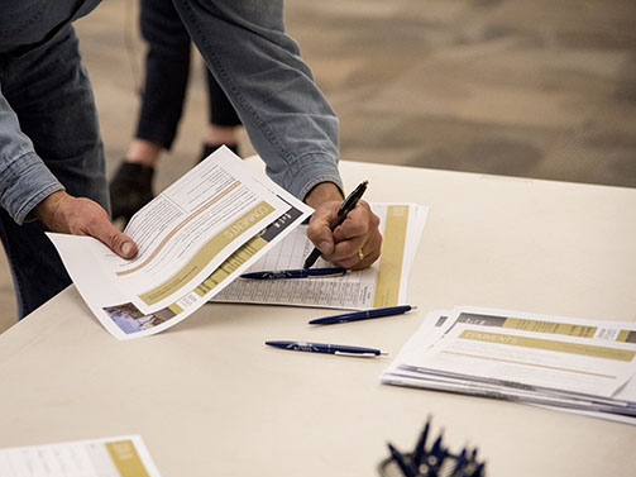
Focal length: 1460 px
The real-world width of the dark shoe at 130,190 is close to 0.09 m.
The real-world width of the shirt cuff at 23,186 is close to 0.07 m.
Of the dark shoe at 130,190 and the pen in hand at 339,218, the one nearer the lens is the pen in hand.
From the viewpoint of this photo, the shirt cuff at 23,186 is 1.61 m away.
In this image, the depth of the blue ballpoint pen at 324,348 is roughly 1.48 m.
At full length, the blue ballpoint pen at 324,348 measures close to 0.12 m.
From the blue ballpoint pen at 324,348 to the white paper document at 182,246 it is 0.22 m.
